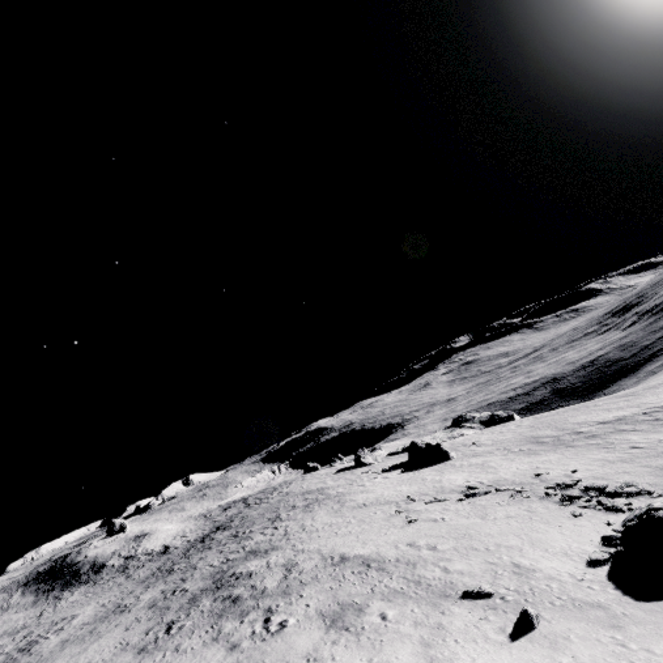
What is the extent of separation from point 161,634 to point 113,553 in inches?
1921

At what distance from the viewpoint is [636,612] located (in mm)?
11992

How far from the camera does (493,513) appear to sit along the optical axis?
24.6 metres

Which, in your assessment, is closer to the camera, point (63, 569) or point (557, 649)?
point (557, 649)

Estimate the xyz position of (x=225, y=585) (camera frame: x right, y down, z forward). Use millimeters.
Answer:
(-6266, 15324, 25526)

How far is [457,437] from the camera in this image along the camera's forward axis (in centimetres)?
6677

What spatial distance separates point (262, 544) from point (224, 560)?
317 centimetres

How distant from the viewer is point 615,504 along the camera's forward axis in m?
21.9

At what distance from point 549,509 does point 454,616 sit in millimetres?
13346

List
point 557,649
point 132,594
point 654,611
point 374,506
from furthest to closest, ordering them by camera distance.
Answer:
point 132,594
point 374,506
point 654,611
point 557,649

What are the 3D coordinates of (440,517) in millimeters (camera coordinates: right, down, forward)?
(6788, 11605, 25668)

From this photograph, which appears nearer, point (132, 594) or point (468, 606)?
point (468, 606)

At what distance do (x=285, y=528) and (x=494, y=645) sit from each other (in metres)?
25.3

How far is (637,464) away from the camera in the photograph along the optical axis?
92.7 feet

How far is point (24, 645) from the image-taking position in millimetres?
36611

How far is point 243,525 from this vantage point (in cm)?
4510

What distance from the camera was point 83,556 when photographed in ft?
210

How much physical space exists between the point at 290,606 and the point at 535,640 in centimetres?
1077

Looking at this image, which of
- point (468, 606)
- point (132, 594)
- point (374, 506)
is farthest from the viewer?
point (132, 594)

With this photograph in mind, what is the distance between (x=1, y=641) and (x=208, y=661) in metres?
43.0

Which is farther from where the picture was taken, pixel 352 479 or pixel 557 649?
pixel 352 479

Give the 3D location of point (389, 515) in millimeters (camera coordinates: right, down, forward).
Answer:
(4040, 12804, 28687)

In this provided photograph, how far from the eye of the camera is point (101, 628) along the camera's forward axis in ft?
95.0
